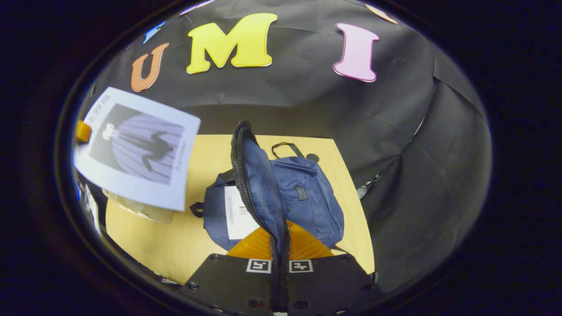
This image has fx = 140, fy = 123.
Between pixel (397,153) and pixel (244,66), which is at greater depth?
Pixel (397,153).
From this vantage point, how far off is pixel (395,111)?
37.5 cm.
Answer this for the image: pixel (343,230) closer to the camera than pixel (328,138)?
Yep.
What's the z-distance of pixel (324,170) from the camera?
45.9 cm.
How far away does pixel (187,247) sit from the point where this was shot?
22.7 cm.
